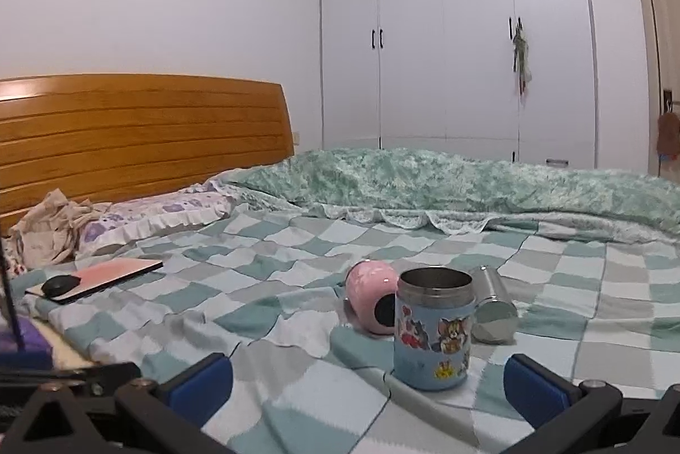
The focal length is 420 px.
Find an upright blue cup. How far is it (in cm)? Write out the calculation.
Position in the image: (434, 331)
Edges: (395, 327), (471, 330)
Apparent size = √((471 - 395)² + (330 - 327)²) = 76 px
True size ≈ 7.6 cm
Distance = focal length · true size / apparent size = 420 · 7.6 / 76 = 42.0 cm
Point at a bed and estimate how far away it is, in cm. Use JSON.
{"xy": [648, 303], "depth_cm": 57.3}
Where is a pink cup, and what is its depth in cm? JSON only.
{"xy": [372, 297], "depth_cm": 52.3}
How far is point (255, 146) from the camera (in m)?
2.032
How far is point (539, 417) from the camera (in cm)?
10.5
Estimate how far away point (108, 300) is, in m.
0.624
